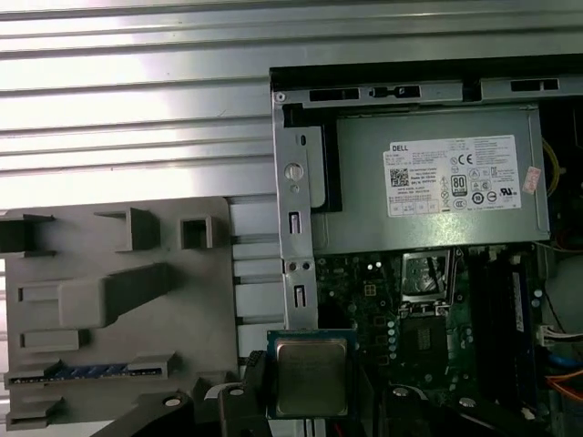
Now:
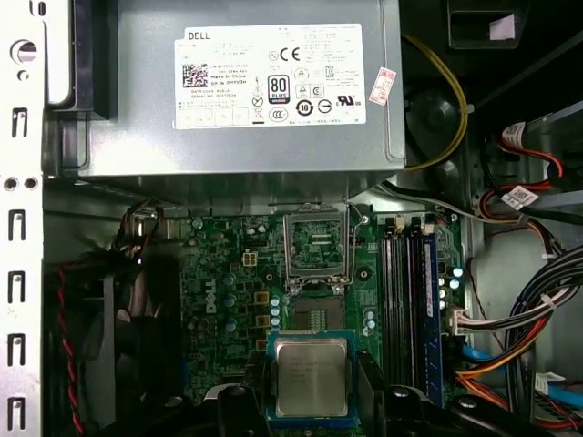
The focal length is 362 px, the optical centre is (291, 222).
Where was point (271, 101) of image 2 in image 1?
[454, 194]
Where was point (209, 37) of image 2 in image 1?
[407, 149]
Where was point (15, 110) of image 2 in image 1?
[290, 214]
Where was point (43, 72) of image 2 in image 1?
[307, 185]
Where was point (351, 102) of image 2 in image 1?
[510, 193]
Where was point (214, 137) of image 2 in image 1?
[415, 222]
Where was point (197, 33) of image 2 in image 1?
[398, 146]
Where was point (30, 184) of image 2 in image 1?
[306, 266]
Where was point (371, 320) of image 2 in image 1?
[469, 335]
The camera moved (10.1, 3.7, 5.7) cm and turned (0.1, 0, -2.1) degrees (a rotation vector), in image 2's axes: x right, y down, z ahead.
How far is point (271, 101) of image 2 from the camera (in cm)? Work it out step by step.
In image 1: (454, 194)
Lens distortion: small
Corrected for the turn = (454, 194) rotated by (-0.1, 0, 2.1) degrees = (455, 201)
Parallax in x = 455 - 271 = 184 px
Pixels from centre = 455 - 291 = 164 px
Depth = (focal length * move right - pixels from centre * move ahead) / parallax = (362 * 10.1 - 164 * 5.7) / 184 = (3656.2 - 934.8) / 184 = 2721.4 / 184 = 14.8 cm
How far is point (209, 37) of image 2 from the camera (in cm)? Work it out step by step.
In image 1: (407, 149)
Lens distortion: small
Corrected for the turn = (407, 149) rotated by (-0.1, 0, 2.1) degrees = (410, 154)
Parallax in x = 410 - 209 = 201 px
Pixels from centre = 410 - 291 = 119 px
Depth = (focal length * move right - pixels from centre * move ahead) / parallax = (362 * 10.1 - 119 * 5.7) / 201 = (3656.2 - 678.3) / 201 = 2977.9 / 201 = 14.8 cm
